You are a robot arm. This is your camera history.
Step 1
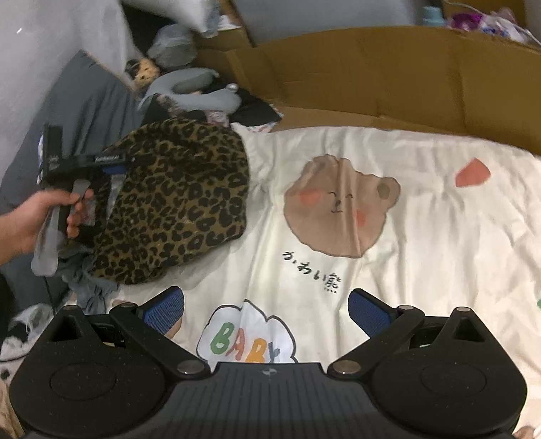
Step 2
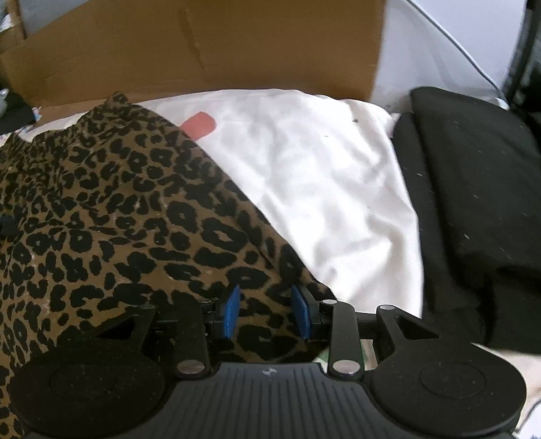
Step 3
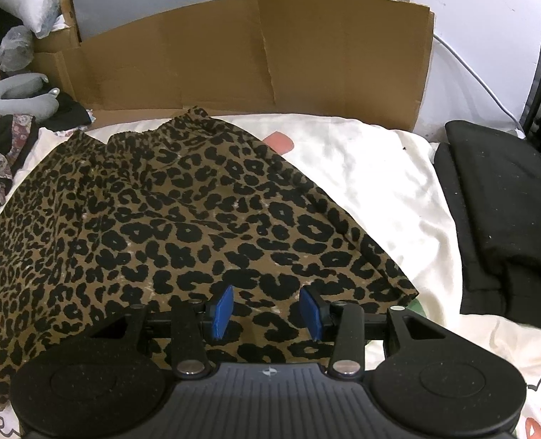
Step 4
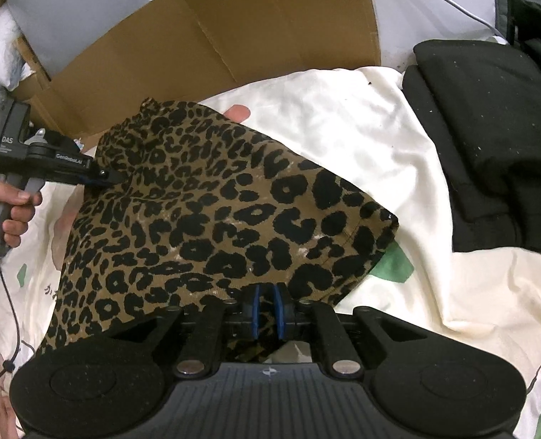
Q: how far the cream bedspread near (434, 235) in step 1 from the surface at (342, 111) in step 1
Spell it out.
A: seventeen inches
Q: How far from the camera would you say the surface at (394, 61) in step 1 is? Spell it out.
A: sixteen inches
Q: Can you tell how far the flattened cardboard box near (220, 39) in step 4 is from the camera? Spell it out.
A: thirteen inches
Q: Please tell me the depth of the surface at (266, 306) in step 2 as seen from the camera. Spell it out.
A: six inches
